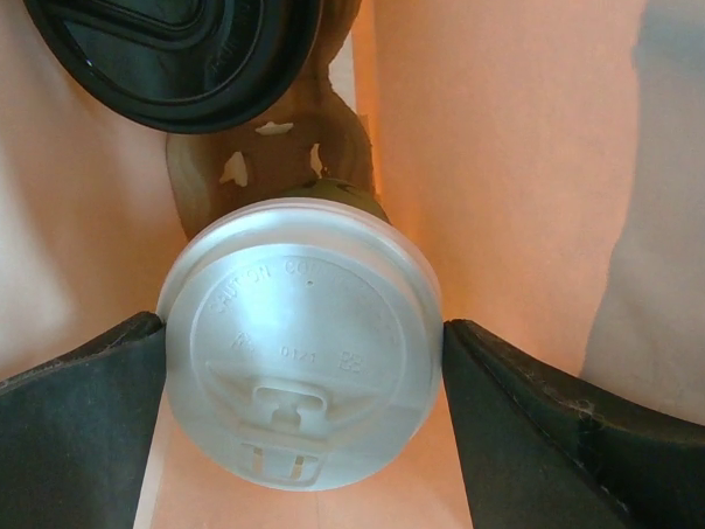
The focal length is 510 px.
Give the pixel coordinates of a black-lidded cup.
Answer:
(173,35)

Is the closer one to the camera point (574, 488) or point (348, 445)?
point (574, 488)

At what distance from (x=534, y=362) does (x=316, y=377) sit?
0.054 metres

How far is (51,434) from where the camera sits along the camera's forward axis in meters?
0.073

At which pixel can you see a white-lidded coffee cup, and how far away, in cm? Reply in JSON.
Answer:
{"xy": [299, 328], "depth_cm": 12.6}

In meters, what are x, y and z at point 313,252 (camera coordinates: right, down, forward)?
(-0.009, -0.003, 0.117)

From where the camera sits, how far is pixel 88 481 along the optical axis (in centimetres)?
8.5

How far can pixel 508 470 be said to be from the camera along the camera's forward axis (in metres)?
0.092

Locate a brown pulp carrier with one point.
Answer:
[264,165]

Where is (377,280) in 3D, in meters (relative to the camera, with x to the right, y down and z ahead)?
(0.006, 0.004, 0.119)

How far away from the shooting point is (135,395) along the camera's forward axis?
0.352 feet

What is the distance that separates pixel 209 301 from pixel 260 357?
20 mm

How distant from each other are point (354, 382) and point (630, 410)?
0.219 ft

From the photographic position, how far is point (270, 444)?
137mm

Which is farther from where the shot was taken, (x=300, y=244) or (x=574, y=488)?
(x=300, y=244)

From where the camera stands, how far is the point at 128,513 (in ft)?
0.344

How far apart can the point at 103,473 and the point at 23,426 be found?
28 mm

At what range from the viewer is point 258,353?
0.423 ft

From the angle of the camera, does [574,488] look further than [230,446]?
No

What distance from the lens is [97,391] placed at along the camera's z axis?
8.9cm
